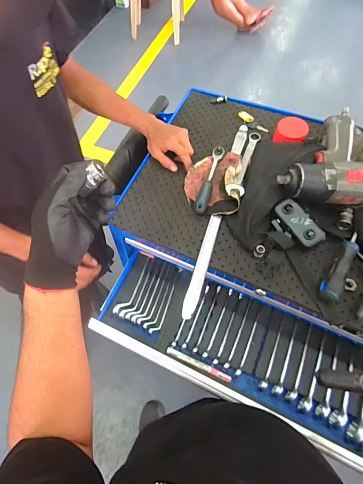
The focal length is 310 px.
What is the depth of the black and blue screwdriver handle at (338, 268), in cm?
53.7
